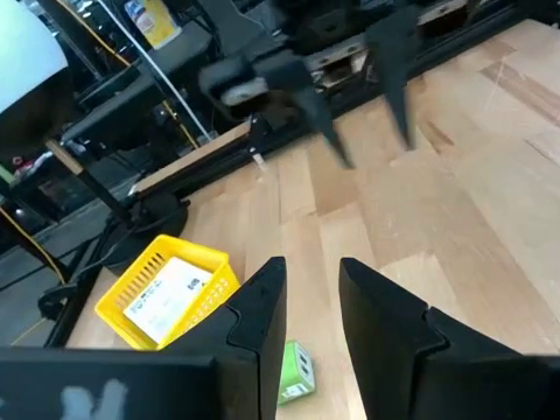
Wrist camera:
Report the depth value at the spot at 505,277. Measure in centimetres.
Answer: 26.6
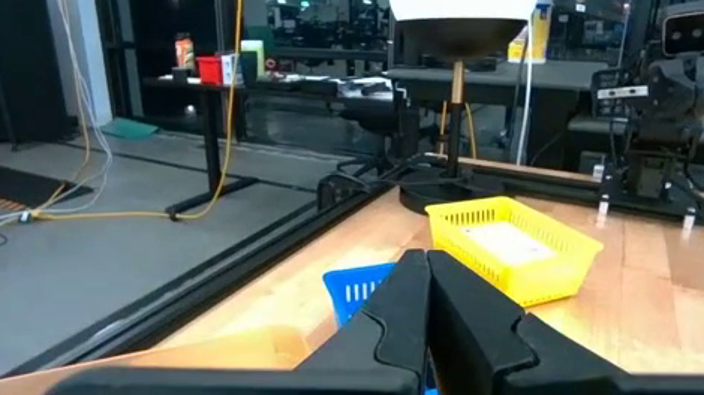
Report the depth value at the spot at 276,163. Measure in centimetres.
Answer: 412.8
